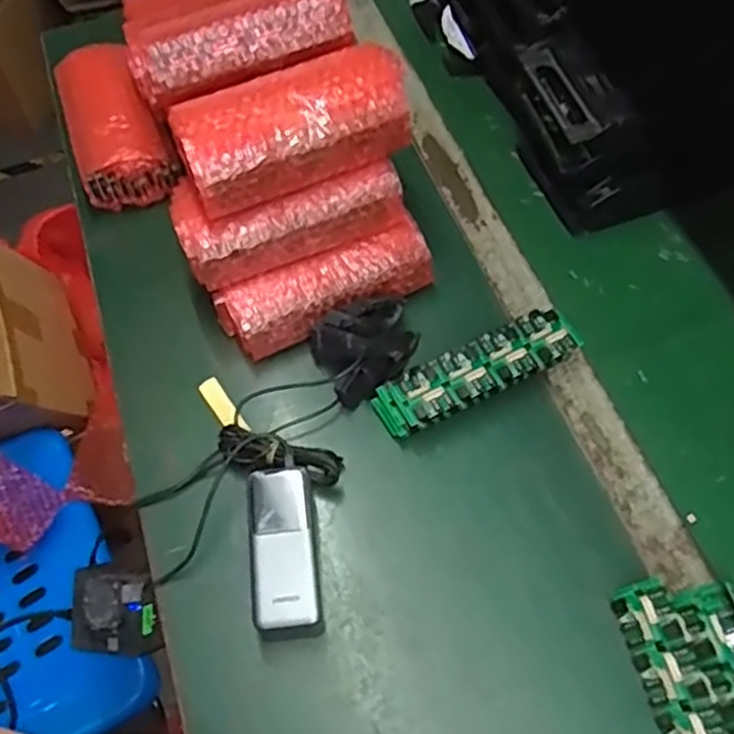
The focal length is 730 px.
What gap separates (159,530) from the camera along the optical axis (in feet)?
2.099

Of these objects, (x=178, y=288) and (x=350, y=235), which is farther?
(x=178, y=288)

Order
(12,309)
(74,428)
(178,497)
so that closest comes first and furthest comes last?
(178,497) → (12,309) → (74,428)

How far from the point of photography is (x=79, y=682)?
0.870m

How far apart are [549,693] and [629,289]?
0.409 m

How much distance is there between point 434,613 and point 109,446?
0.673 m

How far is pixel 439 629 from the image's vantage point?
601 mm

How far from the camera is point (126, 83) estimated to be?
0.807m

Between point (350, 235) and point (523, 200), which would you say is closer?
point (350, 235)

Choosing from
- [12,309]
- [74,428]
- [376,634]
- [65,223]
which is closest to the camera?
[376,634]

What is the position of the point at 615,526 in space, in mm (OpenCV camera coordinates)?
(213, 137, 640)

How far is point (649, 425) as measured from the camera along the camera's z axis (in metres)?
0.700

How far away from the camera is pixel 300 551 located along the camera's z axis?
1.903 ft

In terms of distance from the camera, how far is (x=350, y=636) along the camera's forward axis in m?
0.595

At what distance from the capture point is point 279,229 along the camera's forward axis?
670 mm

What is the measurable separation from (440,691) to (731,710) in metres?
0.210

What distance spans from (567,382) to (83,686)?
67.1cm

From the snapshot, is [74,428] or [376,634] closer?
[376,634]

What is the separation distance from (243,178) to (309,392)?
202 millimetres

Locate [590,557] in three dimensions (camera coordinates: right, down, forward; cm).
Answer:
(18.9, 16.2, 62.7)

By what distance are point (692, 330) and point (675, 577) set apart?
259mm

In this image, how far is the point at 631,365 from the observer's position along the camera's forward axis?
730 millimetres

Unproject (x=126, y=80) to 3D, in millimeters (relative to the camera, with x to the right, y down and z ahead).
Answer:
(-269, -320, 806)
